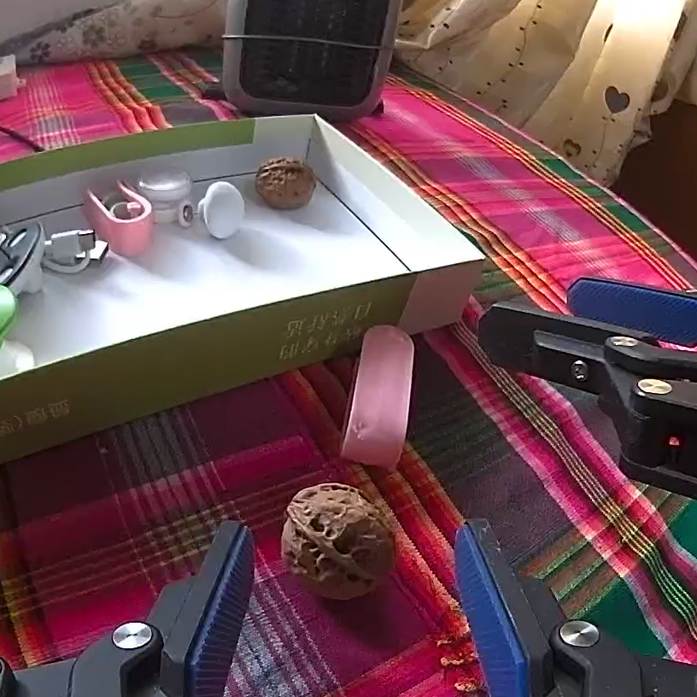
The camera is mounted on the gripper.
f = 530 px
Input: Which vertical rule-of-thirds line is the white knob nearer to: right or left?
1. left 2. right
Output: 1
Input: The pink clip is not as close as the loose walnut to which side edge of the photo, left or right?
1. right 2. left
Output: 1
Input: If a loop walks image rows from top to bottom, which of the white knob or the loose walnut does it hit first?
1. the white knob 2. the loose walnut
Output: 1
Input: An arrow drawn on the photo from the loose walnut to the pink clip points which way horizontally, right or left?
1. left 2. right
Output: 1
